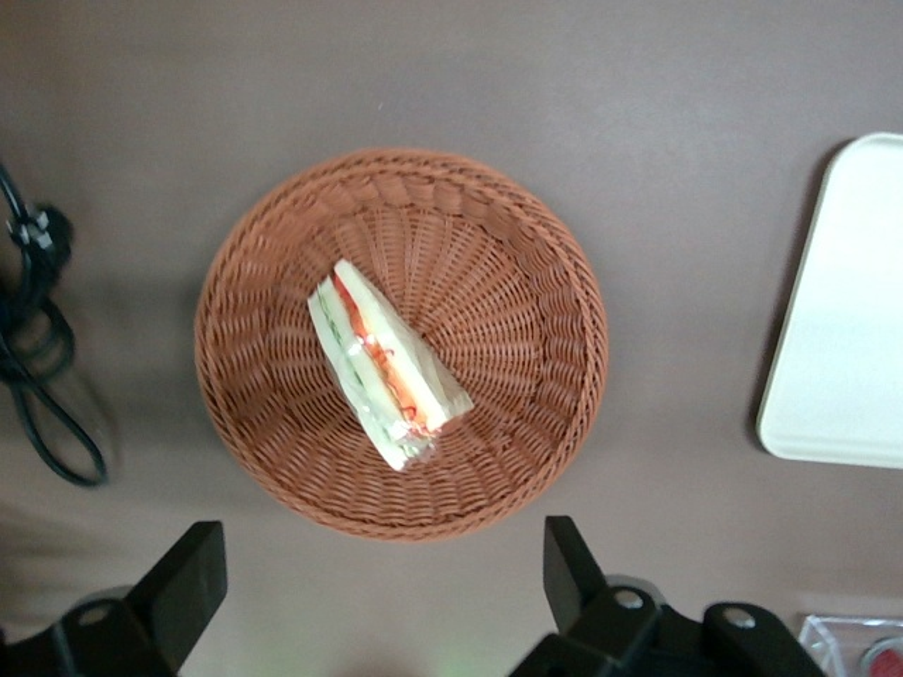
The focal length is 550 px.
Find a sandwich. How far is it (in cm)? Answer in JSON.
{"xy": [384, 366], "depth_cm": 34.8}
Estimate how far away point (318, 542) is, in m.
0.490
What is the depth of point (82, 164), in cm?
39.5
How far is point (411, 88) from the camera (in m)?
0.388
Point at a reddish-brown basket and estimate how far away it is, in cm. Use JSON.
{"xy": [268, 240], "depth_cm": 37.6}
